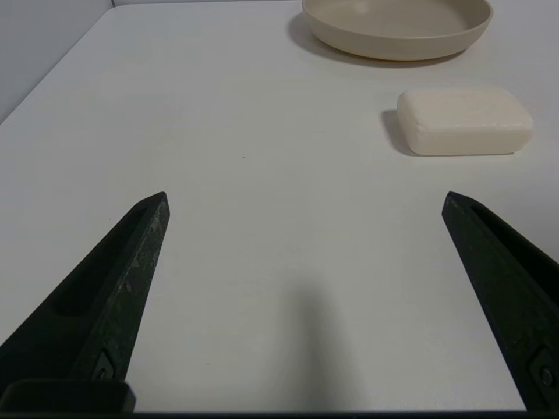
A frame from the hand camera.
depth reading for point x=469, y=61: 38.1 centimetres
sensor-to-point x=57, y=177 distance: 26.8 centimetres
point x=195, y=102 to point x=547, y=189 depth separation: 8.4 centimetres
